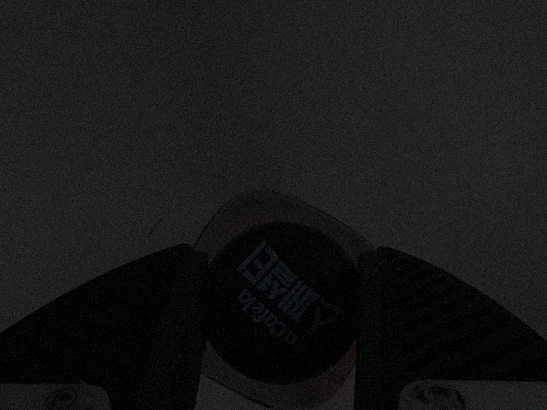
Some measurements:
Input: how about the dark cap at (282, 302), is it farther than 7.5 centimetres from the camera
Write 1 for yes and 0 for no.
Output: 1
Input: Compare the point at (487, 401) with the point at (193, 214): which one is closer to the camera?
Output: The point at (487, 401)
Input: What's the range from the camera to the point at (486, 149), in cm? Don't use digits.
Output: Thirty-four centimetres
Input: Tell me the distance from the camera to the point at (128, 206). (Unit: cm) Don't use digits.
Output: Thirty-two centimetres
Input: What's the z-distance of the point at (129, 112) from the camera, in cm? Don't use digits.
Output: Thirty-four centimetres
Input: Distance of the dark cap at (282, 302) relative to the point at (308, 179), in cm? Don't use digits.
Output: Twenty-two centimetres
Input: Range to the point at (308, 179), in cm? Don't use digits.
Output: Thirty-three centimetres
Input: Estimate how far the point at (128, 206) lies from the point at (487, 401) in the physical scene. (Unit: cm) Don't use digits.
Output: Twenty-eight centimetres
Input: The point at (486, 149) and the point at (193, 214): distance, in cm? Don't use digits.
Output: Twenty-one centimetres
